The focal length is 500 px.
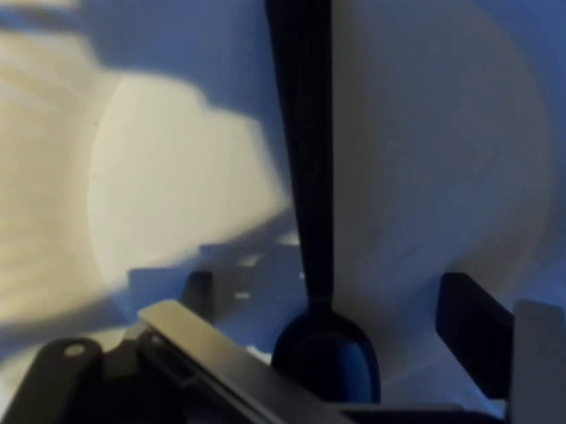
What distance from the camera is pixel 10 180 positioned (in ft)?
0.42

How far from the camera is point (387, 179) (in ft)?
0.49

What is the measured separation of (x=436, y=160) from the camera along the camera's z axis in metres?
0.15

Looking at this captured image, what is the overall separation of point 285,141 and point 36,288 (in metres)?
0.08

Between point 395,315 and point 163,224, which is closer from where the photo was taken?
point 163,224

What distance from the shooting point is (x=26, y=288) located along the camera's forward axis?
0.14 m

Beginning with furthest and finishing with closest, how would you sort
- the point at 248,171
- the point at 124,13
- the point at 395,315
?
the point at 395,315 → the point at 248,171 → the point at 124,13

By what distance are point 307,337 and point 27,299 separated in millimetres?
83

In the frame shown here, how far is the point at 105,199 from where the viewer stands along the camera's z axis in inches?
5.40

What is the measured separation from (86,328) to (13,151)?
0.188 ft

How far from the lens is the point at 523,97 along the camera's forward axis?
14.3 cm

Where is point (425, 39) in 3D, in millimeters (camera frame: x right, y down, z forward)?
(36, -44, 134)

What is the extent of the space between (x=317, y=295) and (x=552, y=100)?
83 millimetres

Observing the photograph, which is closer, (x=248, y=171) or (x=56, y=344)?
(x=56, y=344)

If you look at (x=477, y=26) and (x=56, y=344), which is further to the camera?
(x=477, y=26)

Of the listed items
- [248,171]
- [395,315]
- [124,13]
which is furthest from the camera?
[395,315]

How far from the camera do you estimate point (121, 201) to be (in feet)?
0.45

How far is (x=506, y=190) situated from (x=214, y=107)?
8.9 cm

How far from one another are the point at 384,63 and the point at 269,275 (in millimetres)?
69

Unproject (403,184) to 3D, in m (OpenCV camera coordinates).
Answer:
(0.035, -0.008, 0.149)

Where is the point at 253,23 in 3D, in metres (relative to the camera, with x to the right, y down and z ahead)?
(-0.008, -0.047, 0.126)

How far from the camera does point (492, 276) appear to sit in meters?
0.17

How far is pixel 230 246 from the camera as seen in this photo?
14.9cm
